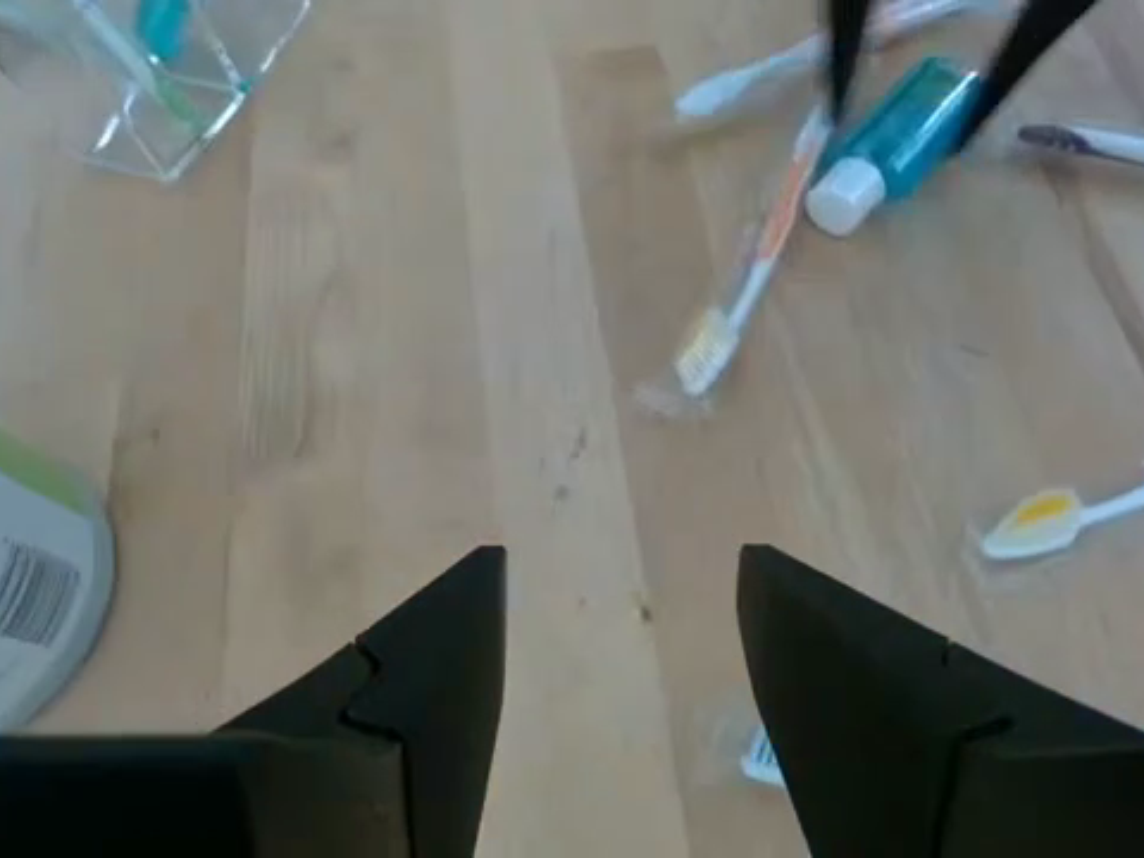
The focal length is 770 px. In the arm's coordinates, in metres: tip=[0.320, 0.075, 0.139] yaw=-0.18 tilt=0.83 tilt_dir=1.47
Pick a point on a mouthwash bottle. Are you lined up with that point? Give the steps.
Mouthwash bottle: pixel (899, 144)
Spot straight below the gripper: (623, 711)
Error right in the picture ≈ 0.115 m
Error up in the picture ≈ 0.201 m
Picture right, in the arm's axes = (cos(yaw), sin(yaw)) = (cos(-0.18), sin(-0.18)) = (0.984, -0.179)
Picture up, in the arm's axes = (-sin(yaw), cos(yaw)) = (0.179, 0.984)
Move = error right × picture right + error up × picture up = 0.115 × (0.984, -0.179) + 0.201 × (0.179, 0.984) = (0.149, 0.177) m
Target = tip + move = (0.320, 0.075) + (0.149, 0.177) = (0.469, 0.252) m
Length of the move = √(0.149² + 0.177²) = 0.231 m
Lined up (within 0.02 m)? 0.231 ≥ 0.02, so no
